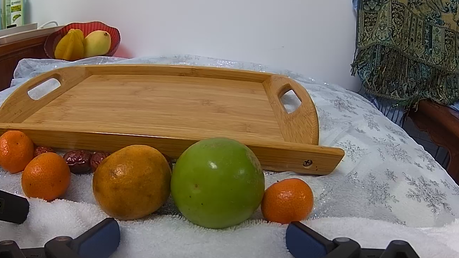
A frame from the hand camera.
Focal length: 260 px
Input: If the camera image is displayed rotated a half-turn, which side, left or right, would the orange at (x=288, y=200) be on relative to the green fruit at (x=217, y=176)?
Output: left
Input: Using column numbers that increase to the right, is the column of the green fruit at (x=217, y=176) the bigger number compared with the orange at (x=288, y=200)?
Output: no
